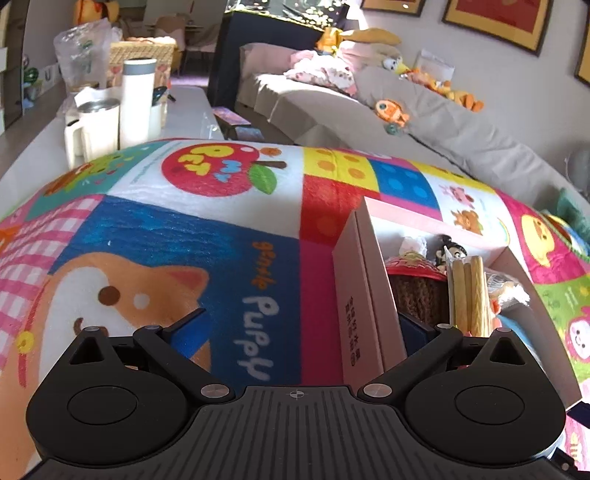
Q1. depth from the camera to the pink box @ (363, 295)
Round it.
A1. around 16cm

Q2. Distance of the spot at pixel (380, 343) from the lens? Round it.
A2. around 13cm

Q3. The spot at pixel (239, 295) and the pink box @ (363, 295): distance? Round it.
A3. around 9cm

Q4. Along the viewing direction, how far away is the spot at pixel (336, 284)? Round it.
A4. around 22cm

